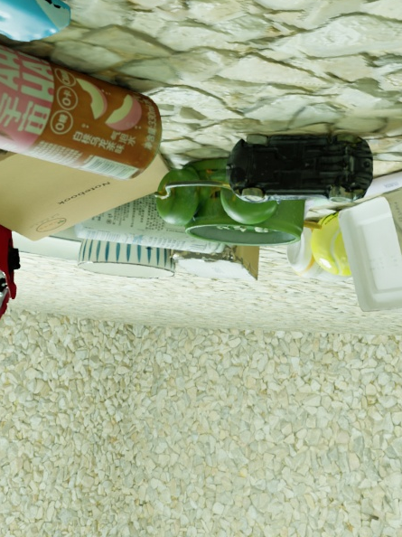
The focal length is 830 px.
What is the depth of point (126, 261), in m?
0.94
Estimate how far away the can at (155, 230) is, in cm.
80.9
